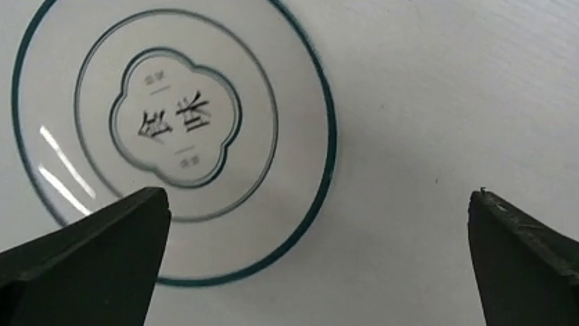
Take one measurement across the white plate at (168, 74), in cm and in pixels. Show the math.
Physical size ≈ 19.0 cm
Opposite edges: (30, 26), (323, 197)
Size in the image = √((323 − 30)² + (197 − 26)²) = 339 px
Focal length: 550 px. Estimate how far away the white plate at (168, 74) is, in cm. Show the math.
Distance from the camera = focal length × physical size / size in the image = 550 × 19.0 / 339 = 30.8 cm
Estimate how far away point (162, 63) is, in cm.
29.1
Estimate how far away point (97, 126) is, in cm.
30.7
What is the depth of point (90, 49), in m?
0.296
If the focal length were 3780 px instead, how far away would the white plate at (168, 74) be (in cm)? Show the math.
Distance from the camera = focal length × physical size / size in the image = 3780 × 19.0 / 339 = 211.9 cm
